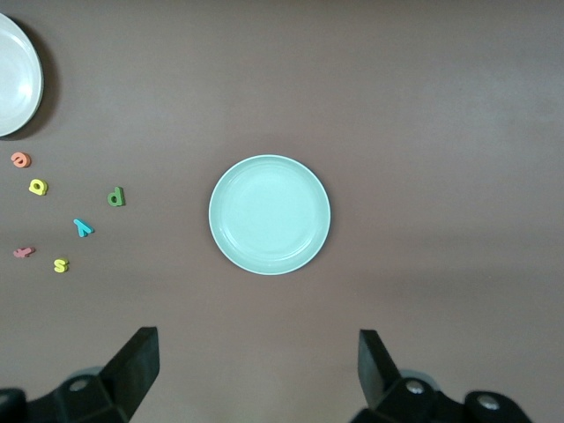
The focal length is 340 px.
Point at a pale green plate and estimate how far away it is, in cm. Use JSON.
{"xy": [270, 214], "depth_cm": 57.2}
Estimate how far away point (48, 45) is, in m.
0.55
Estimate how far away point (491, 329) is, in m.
0.59
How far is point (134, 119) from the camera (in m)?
0.56
